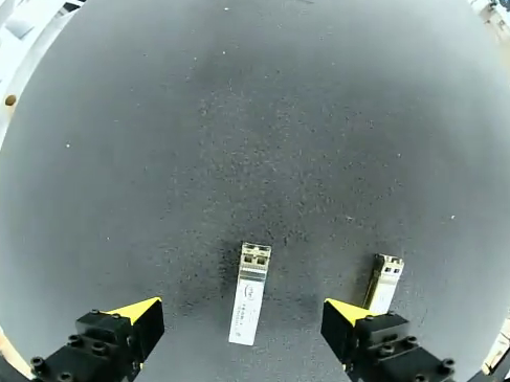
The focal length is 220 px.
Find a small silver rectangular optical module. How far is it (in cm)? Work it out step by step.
Location: (250, 293)
Opposite edges: (235, 292), (262, 296)
Apparent size = sqrt((262 - 235)^2 + (296 - 292)^2) = 27 px
True size: about 1.4 cm
Depth = focal length * true size / apparent size = 220 * 1.4 / 27 = 11.4 cm
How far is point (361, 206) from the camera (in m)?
0.108
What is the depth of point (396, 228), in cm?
10.6
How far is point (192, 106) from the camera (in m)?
0.117
